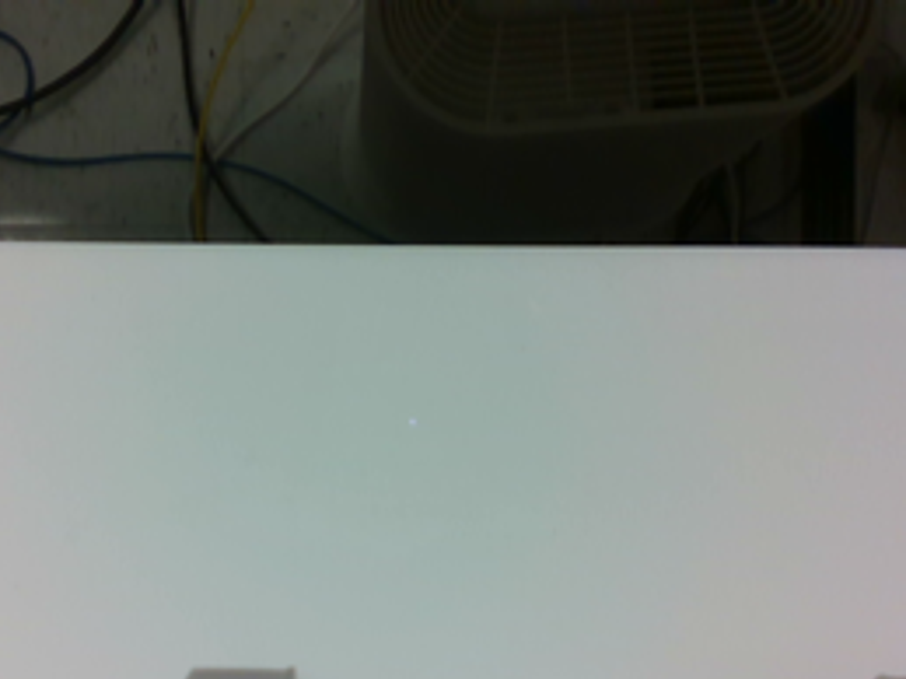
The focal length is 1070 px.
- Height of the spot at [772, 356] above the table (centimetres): 0.0
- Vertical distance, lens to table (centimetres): 32.9
